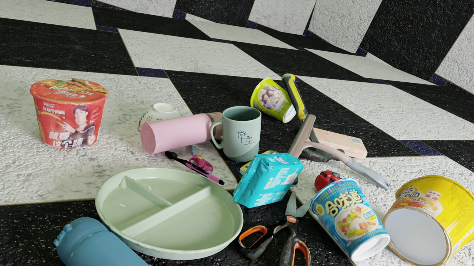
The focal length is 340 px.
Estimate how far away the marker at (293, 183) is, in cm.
70.3
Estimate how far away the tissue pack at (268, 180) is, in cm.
60.9
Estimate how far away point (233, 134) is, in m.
0.71
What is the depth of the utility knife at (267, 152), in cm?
77.0
